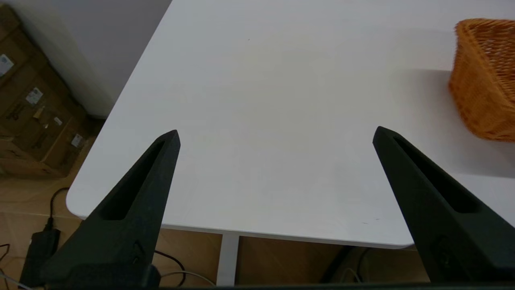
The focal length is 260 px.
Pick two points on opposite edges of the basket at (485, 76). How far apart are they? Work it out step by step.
True size ≈ 18.1 cm
Opposite edges: (481, 18), (481, 138)
Size in pixels = 138 - 18 = 120 px
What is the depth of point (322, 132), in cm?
37.6
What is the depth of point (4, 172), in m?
1.043
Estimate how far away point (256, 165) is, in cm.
34.4
